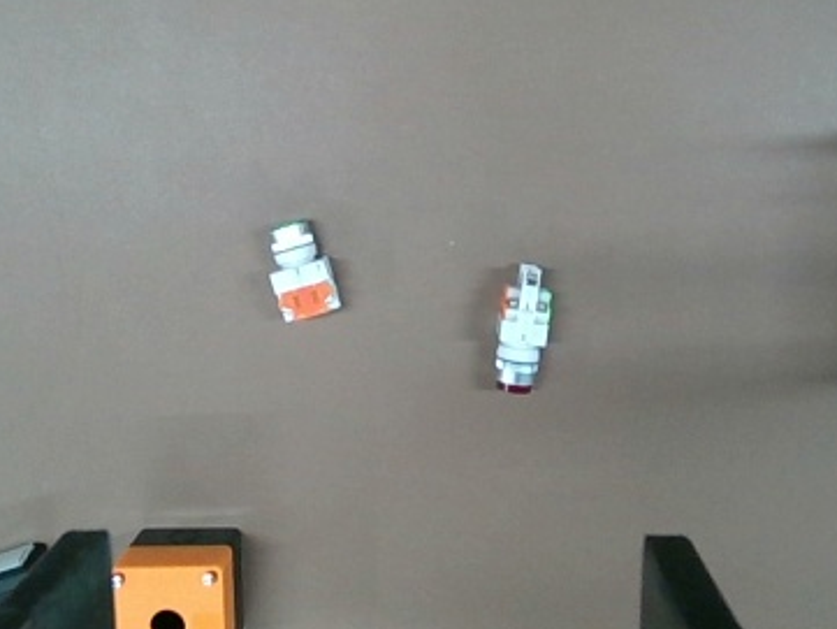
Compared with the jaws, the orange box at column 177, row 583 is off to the left.
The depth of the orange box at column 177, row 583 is 22.0 inches.
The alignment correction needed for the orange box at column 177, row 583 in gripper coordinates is 5.9 inches left and 7.2 inches down.
